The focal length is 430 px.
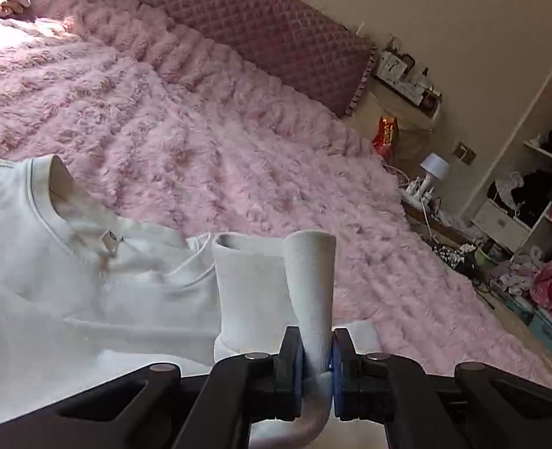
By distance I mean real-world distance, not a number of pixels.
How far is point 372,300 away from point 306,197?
1.281 ft

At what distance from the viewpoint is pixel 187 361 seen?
25.2 cm

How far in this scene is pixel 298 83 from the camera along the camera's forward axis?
1.833 meters

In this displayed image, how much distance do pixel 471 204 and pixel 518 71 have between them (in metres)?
0.949

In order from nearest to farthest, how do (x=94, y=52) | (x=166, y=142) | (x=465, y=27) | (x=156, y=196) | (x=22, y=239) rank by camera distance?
(x=22, y=239)
(x=156, y=196)
(x=166, y=142)
(x=94, y=52)
(x=465, y=27)

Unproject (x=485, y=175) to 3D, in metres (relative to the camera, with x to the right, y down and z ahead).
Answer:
(1.373, -0.329, 2.618)

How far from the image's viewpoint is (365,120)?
1.967 metres

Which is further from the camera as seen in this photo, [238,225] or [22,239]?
[238,225]

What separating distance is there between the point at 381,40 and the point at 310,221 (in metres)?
1.779

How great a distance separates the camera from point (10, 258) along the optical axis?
24.4 centimetres

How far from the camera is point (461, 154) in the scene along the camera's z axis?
8.260 feet

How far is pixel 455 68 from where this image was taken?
2.247 m

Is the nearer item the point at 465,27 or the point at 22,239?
the point at 22,239

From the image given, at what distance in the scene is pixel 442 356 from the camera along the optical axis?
1.528ft

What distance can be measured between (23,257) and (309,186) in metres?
0.774

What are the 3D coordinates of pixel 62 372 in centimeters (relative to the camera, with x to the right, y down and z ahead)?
(-11.3, 7.5, 19.7)

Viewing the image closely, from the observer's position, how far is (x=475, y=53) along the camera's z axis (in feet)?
7.303

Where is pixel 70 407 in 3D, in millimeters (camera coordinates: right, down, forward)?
(-42, 36, 74)

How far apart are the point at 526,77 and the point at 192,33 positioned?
210.6 centimetres

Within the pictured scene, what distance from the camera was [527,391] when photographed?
78 millimetres

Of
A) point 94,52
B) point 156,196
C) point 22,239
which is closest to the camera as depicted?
point 22,239

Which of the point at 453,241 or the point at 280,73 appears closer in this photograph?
the point at 453,241

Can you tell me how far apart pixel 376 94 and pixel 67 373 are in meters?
2.010
